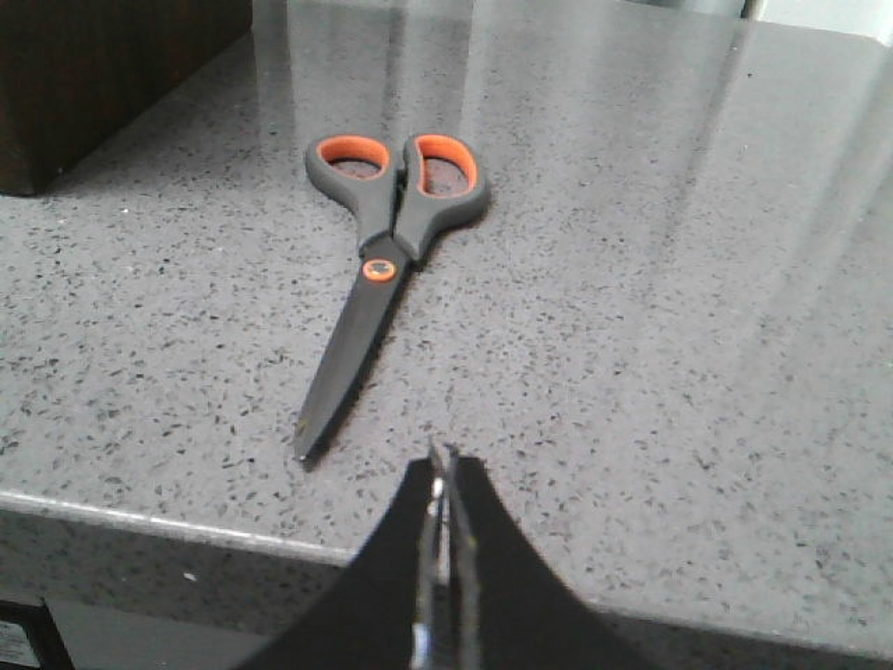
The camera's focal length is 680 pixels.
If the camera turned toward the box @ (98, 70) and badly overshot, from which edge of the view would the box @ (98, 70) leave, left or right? right
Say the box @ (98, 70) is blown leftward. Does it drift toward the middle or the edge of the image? the edge
